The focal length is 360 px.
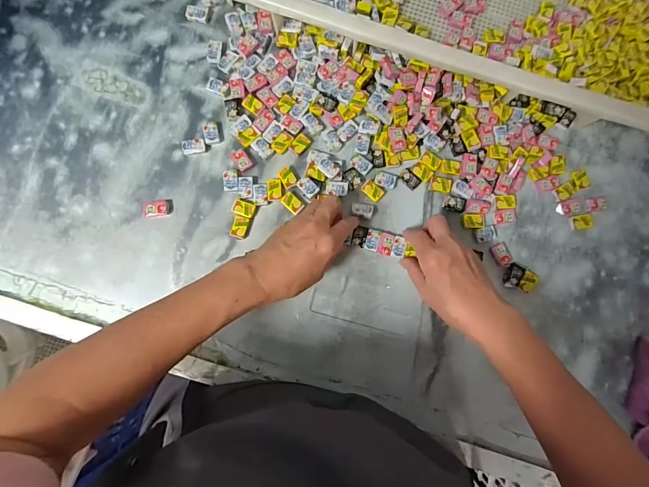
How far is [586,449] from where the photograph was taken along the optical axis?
10.86 inches

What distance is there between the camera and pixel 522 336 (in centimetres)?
31.0

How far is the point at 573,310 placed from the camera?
0.429 metres

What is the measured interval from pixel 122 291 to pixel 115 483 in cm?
22.4

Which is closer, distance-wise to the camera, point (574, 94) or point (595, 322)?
point (574, 94)

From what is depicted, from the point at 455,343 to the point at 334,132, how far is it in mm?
300

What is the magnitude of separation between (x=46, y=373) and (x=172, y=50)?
0.386m

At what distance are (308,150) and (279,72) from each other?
10.7 centimetres

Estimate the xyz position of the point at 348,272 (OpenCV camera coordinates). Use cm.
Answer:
(3.1, 3.4, 43.4)

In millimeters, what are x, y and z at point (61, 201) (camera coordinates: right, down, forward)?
(-312, -52, 448)

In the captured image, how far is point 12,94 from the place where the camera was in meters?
0.459

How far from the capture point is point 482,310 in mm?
327

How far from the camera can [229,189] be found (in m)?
0.438

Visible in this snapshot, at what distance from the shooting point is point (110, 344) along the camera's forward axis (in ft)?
0.969

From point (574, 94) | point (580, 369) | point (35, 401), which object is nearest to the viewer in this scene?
point (35, 401)

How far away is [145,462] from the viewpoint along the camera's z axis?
29.7 centimetres

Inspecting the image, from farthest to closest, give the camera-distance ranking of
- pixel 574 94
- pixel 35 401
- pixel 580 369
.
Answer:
pixel 580 369 → pixel 574 94 → pixel 35 401

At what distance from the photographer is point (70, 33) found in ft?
1.514

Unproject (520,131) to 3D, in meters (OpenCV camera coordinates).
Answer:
(0.251, -0.143, 0.430)

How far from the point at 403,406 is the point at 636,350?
0.987 feet

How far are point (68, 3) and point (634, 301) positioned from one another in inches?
32.30

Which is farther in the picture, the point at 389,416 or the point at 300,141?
the point at 300,141

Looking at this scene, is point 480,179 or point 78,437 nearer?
point 78,437
